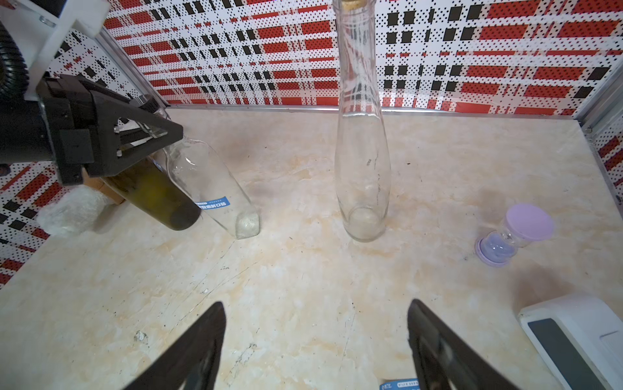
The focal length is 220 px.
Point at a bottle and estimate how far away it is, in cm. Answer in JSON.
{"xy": [362, 152], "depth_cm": 23.1}
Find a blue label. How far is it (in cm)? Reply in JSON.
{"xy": [221, 202], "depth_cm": 35.0}
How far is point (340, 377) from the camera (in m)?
0.289
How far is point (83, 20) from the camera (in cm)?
16.5
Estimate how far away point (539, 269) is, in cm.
30.8
